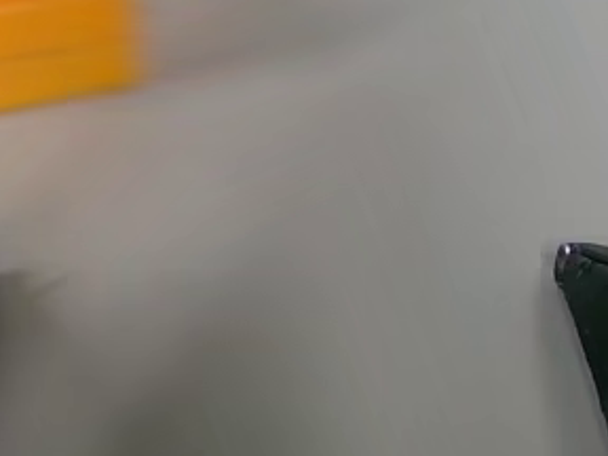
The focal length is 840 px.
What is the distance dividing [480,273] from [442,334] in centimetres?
1.1

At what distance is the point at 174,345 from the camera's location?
0.103 meters

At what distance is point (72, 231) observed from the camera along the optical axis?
112 millimetres

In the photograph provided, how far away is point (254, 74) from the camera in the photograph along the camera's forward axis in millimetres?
133

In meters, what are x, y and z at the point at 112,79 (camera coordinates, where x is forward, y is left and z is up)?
(0.125, 0.029, 0.023)

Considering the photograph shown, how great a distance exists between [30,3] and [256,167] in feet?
0.128

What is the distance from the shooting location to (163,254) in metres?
0.111

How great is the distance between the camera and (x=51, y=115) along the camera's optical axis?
0.410ft

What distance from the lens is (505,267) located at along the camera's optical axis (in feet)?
0.381

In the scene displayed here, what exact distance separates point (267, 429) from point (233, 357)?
0.034 ft

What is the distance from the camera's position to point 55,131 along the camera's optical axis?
12.3cm

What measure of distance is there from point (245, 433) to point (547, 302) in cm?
4.4

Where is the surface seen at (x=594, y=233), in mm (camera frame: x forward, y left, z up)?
(121, -40, -1)

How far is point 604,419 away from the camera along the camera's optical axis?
0.320ft

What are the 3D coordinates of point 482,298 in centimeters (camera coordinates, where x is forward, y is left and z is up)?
(11.3, -2.3, -0.9)

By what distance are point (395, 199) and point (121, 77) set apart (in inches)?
1.78

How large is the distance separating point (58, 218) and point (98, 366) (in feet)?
0.080

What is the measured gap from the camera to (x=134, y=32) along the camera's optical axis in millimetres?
118
